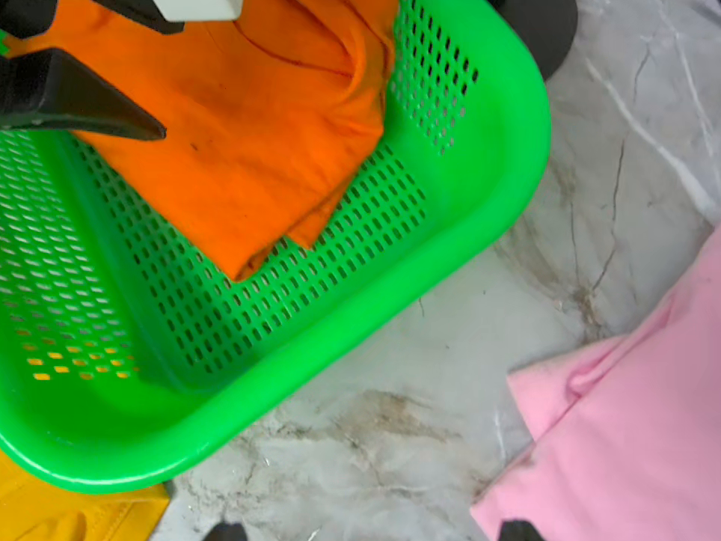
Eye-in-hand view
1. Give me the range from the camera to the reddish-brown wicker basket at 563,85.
The camera can't see the reddish-brown wicker basket from here.
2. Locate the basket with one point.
102,459
